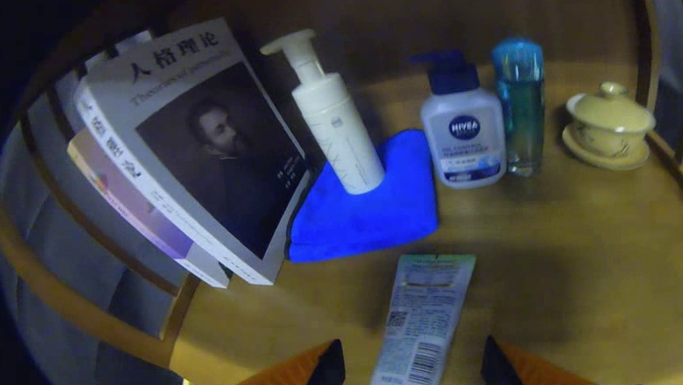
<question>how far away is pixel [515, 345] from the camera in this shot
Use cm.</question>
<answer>Around 11.3 centimetres</answer>
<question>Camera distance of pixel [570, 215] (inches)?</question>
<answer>Around 6.0 inches</answer>
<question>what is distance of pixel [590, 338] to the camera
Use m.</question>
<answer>Around 0.091 metres</answer>
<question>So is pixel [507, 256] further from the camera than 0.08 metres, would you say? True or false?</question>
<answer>True</answer>
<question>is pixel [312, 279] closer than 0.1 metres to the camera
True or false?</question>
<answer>False</answer>
